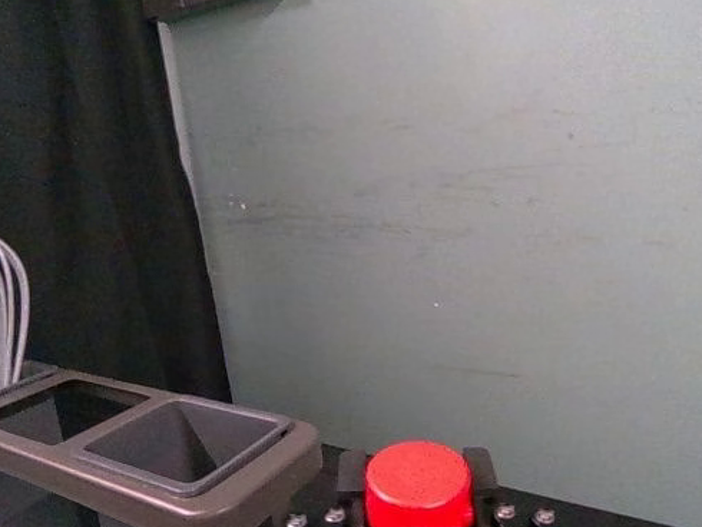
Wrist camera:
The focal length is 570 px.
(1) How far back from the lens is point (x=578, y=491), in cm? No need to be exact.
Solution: 70 cm
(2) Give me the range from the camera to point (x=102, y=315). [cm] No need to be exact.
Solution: 89 cm
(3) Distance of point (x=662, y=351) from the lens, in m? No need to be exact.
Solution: 0.61 m
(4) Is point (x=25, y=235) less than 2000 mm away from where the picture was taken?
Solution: yes
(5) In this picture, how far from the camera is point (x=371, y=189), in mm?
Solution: 752 mm
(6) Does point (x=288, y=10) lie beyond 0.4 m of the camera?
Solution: yes
